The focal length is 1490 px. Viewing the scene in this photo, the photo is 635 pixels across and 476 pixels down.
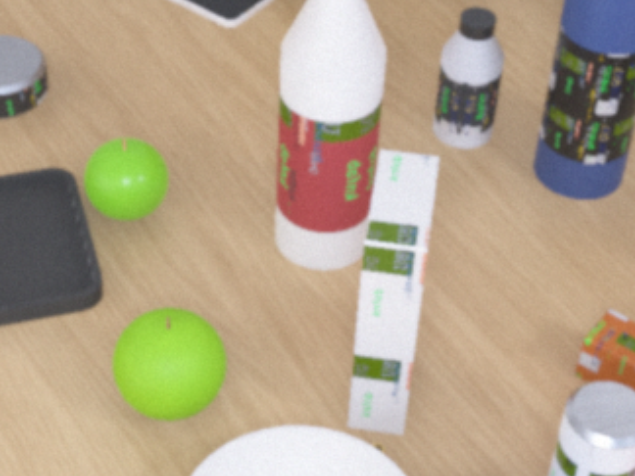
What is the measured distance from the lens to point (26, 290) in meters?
1.14

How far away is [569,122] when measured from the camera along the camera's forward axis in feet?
3.94

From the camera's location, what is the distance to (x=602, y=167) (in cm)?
122.4

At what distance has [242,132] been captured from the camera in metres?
1.29

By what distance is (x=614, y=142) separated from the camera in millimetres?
1207

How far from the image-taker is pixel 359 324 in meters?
0.98

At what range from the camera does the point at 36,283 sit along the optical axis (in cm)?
114.6
